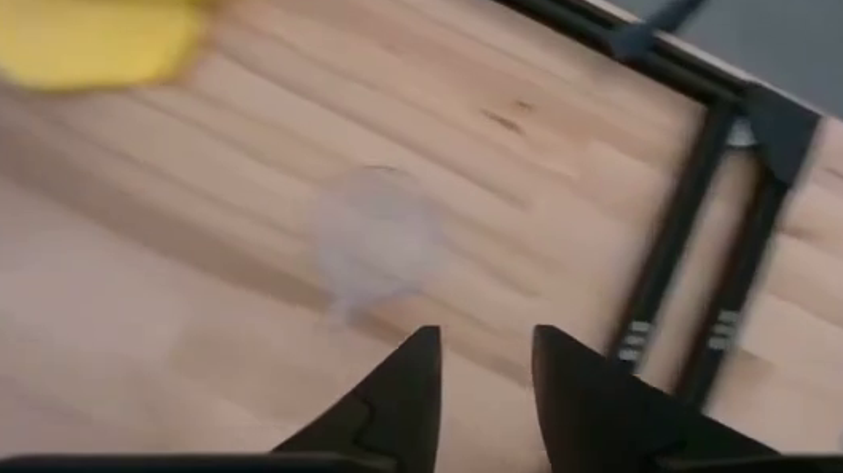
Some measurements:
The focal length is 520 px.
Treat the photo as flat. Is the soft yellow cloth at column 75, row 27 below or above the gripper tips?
above
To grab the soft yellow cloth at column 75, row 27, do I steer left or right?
left
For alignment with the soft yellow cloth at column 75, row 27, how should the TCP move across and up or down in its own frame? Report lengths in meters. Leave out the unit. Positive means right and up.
(-0.26, 0.08)
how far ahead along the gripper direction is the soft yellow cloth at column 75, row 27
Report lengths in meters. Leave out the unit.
0.29
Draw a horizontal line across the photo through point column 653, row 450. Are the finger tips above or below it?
above
